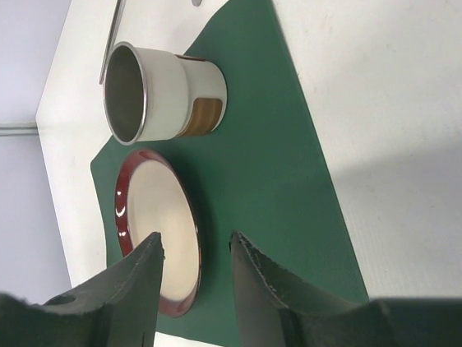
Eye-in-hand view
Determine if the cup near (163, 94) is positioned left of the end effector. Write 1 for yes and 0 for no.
1
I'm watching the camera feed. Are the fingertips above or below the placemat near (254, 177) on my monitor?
Below.
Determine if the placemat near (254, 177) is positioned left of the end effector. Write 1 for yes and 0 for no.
0
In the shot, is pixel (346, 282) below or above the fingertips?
Below.
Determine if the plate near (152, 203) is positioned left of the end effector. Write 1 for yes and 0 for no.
1
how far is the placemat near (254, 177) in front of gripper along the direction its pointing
102 millimeters.
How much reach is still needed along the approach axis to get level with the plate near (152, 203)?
166 millimeters.
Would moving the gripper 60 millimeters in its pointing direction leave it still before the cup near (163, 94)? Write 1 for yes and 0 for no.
1
